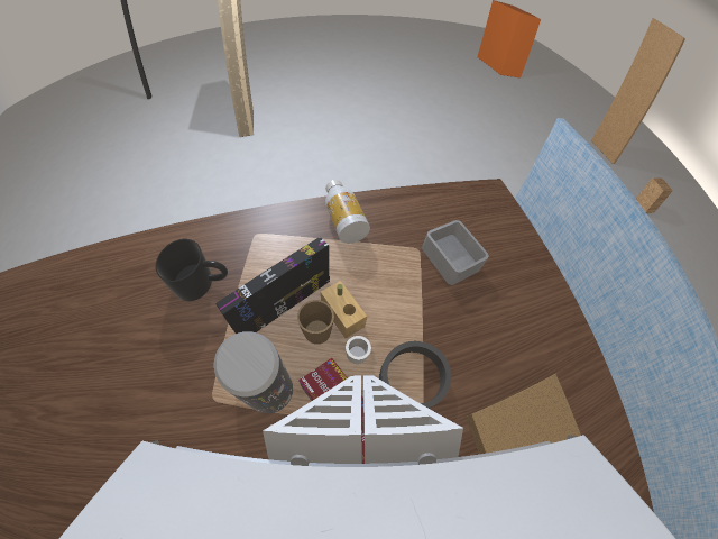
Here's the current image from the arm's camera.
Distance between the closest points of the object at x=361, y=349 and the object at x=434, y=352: 2 cm
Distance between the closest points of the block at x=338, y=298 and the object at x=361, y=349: 1 cm
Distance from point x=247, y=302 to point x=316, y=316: 11 cm
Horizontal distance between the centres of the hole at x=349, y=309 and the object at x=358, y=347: 5 cm
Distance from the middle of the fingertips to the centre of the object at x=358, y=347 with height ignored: 10 cm
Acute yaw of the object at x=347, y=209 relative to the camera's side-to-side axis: 70 deg
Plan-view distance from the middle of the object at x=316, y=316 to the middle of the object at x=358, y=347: 6 cm
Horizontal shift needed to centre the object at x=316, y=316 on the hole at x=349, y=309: 5 cm
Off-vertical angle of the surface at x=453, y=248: 90 deg
